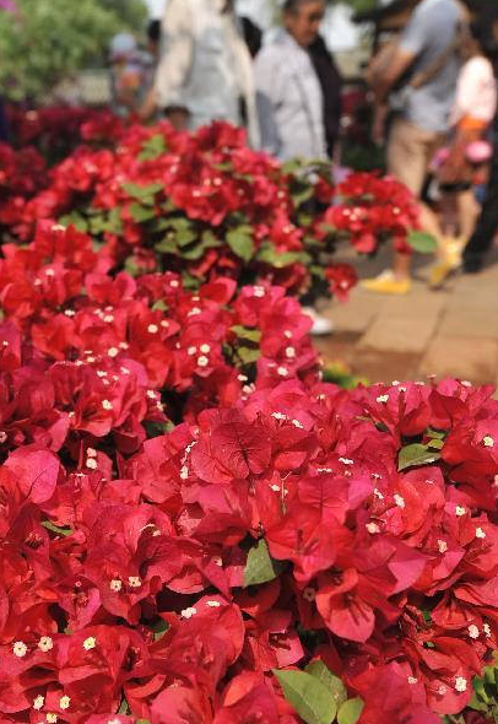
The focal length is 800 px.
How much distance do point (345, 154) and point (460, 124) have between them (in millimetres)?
7045

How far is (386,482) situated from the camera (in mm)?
1143

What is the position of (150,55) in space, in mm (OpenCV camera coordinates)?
(-1013, -3108, 8397)

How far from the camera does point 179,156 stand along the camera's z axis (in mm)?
2750

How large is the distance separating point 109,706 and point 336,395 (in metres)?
0.77

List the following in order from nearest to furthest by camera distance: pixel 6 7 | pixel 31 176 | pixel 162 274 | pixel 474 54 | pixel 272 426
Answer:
pixel 272 426 < pixel 162 274 < pixel 31 176 < pixel 474 54 < pixel 6 7

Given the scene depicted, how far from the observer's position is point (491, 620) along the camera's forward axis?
1.11m

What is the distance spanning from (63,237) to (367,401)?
115 cm

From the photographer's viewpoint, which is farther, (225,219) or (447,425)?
(225,219)

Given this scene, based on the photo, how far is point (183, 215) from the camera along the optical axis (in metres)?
2.62

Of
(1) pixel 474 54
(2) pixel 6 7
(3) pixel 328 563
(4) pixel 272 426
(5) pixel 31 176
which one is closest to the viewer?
(3) pixel 328 563

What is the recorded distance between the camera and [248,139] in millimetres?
4322

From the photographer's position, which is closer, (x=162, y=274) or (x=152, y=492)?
(x=152, y=492)

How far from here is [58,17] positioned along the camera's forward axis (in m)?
24.7

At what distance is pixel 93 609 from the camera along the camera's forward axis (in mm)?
1030

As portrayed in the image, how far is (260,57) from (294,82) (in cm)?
24

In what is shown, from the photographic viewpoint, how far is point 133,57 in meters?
8.82

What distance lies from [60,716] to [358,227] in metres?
2.39

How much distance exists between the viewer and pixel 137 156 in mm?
3056

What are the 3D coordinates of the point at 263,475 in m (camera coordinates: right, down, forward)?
(0.02, 0.16, 1.10)

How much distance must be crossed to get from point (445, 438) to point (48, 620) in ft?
2.18

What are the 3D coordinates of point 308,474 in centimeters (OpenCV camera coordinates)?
(8, 15, 106)
